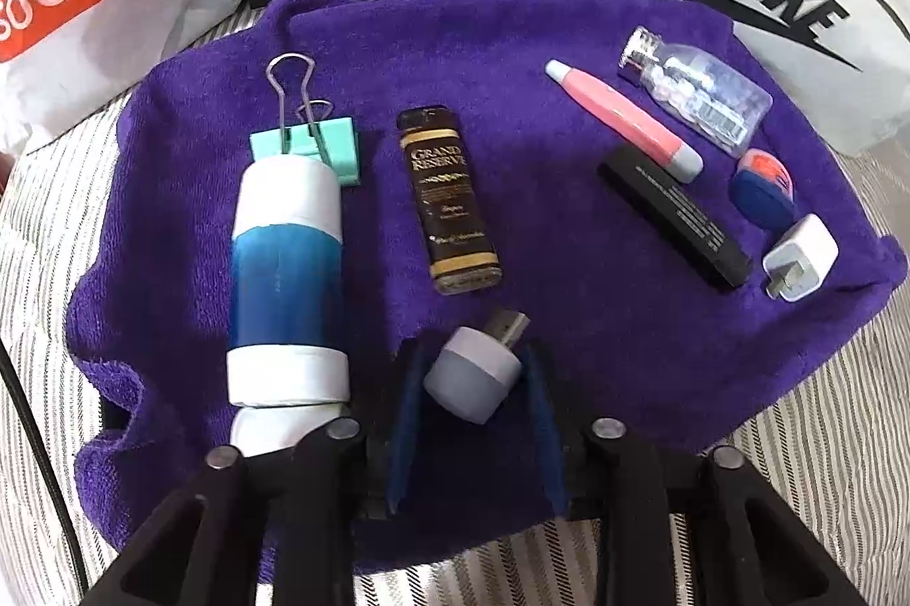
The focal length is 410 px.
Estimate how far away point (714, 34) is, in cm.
18.9
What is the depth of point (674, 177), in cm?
16.3
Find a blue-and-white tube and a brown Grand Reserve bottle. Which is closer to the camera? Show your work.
Blue-and-white tube: pixel (288, 355), depth ≈ 8.9 cm
Brown Grand Reserve bottle: pixel (464, 263), depth ≈ 12.9 cm
Comparison: 8.9 < 12.9
Closer to the camera: blue-and-white tube
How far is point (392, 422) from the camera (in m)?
0.079
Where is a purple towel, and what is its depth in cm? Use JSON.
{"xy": [669, 355], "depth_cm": 13.1}
